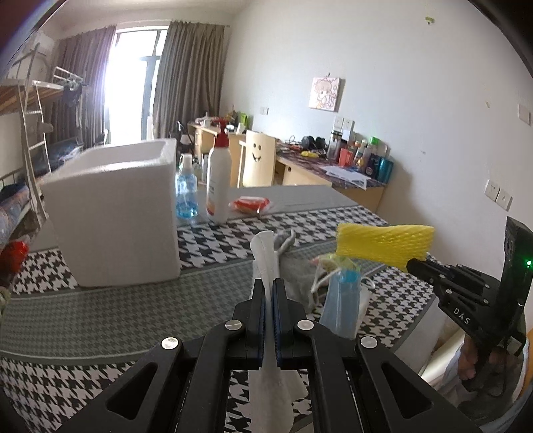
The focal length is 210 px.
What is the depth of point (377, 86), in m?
0.972
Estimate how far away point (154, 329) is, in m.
0.189
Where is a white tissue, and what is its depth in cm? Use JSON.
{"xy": [266, 256], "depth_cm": 12.9}
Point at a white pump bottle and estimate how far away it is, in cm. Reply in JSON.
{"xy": [218, 180], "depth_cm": 35.6}
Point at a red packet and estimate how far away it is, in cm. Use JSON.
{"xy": [250, 204], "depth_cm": 44.8}
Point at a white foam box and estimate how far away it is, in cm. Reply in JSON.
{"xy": [113, 216], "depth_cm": 17.4}
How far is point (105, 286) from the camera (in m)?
0.212
